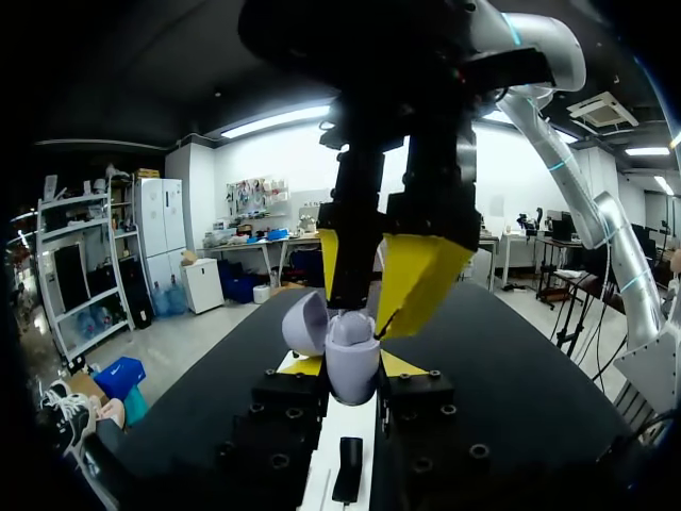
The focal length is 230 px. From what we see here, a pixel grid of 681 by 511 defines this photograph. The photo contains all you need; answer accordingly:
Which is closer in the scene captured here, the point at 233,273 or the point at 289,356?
the point at 289,356

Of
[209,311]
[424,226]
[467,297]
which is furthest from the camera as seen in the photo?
[209,311]

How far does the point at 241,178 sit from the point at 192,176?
0.87m

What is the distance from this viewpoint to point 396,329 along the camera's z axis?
70mm

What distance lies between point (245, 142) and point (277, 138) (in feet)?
2.08

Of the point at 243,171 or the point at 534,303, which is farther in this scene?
the point at 243,171

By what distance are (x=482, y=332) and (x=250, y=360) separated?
1.511ft

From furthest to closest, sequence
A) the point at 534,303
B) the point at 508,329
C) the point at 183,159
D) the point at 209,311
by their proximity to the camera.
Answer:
the point at 183,159, the point at 209,311, the point at 534,303, the point at 508,329

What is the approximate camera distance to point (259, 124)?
8.169ft

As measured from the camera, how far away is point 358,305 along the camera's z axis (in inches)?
4.16

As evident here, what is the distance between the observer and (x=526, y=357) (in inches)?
11.53

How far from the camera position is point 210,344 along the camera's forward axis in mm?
1658

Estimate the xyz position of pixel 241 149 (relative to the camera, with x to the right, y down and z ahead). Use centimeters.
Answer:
(-194.9, -201.0, 306.5)

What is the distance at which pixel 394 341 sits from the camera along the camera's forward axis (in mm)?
415

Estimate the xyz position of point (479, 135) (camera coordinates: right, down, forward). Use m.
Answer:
(1.831, -1.966, 2.542)

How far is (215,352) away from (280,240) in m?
2.47

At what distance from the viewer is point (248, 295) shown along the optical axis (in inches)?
102.69

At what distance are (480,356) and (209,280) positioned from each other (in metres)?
2.85

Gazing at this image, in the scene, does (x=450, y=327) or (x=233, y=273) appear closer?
(x=450, y=327)

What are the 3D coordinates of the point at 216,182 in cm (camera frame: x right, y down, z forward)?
(-246.8, -151.4, 321.5)

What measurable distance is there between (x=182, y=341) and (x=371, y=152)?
2441 millimetres

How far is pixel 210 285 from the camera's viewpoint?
2355mm

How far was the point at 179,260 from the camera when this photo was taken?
257.3 cm
